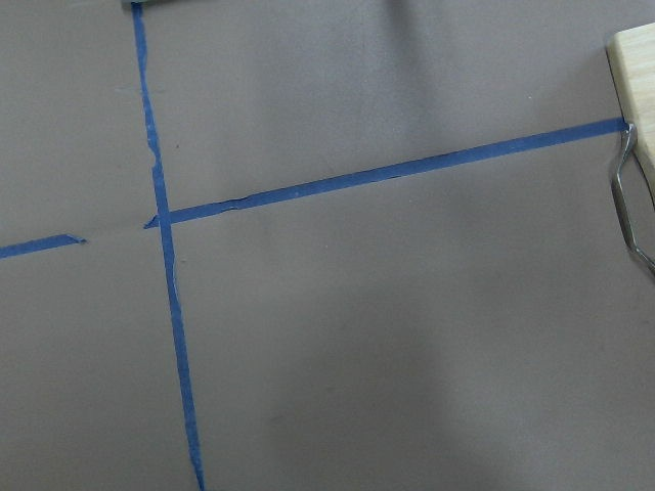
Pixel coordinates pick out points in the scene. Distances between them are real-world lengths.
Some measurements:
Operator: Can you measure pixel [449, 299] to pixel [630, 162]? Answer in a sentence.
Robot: I'd say 15.9 centimetres.
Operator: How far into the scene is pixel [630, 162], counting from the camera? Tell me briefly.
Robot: Maybe 33.2 centimetres.
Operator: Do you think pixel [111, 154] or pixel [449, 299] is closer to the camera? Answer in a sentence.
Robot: I'd say pixel [449, 299].
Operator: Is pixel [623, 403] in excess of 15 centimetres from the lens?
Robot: Yes
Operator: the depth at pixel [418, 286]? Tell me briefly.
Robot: 35.4 centimetres or so.
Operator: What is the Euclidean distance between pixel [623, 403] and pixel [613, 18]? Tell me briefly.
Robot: Roughly 27.4 centimetres.
